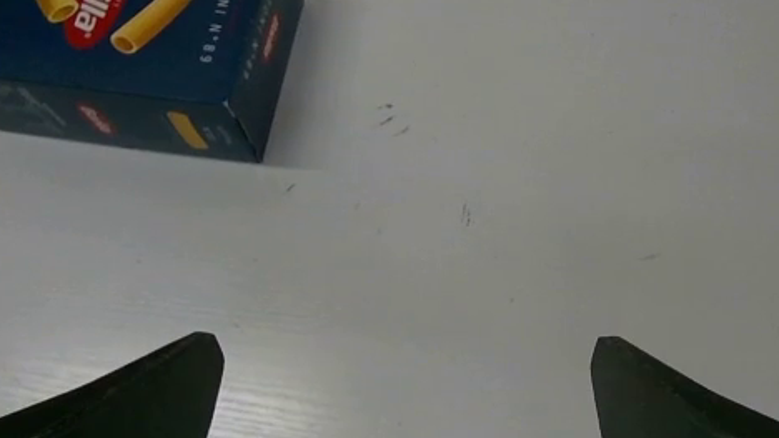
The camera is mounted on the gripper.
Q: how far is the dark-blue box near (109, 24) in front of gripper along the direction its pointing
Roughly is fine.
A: 28 cm
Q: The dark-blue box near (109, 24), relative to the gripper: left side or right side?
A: left
